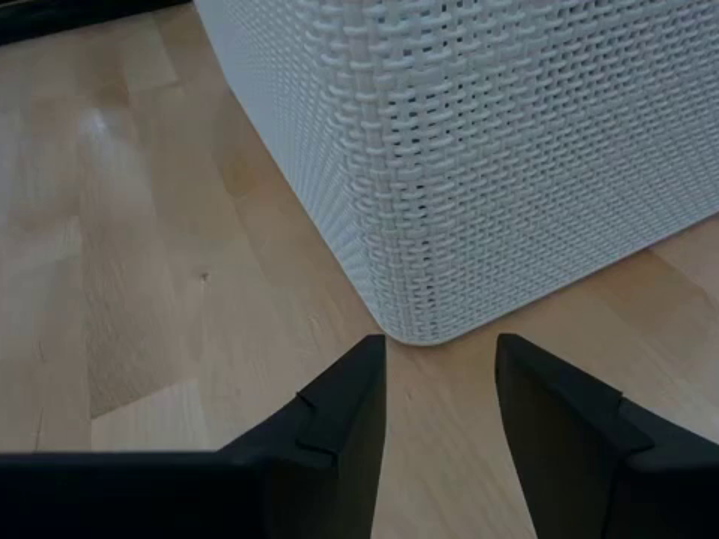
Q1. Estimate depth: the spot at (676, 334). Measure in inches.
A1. 7.9

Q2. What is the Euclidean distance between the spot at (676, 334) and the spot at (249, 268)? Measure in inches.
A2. 8.2

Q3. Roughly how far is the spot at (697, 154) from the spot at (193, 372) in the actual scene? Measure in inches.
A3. 9.5

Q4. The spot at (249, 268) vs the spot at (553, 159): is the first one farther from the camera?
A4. yes

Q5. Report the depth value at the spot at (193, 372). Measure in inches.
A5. 8.6

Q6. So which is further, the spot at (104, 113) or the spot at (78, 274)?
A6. spot at (104, 113)

